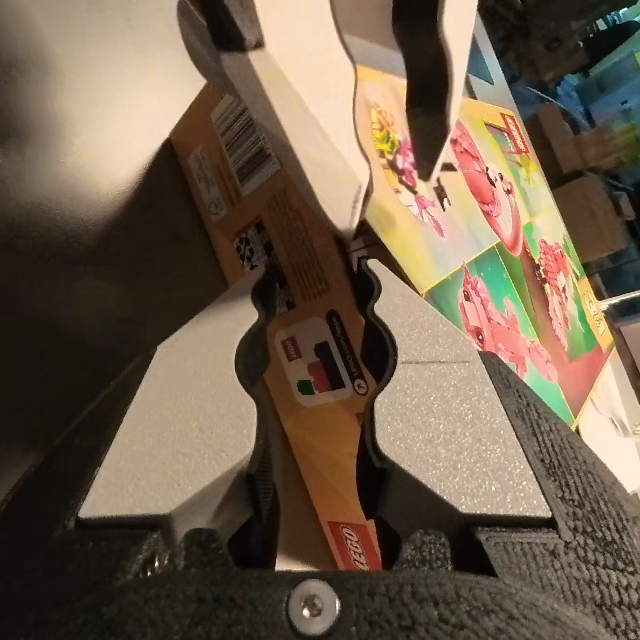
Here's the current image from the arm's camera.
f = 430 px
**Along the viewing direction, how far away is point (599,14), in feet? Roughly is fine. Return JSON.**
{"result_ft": 10}

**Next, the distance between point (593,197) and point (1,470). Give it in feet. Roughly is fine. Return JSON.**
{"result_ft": 10}

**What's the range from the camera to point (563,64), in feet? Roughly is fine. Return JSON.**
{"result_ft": 13}

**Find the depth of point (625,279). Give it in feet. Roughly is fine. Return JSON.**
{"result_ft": 12}

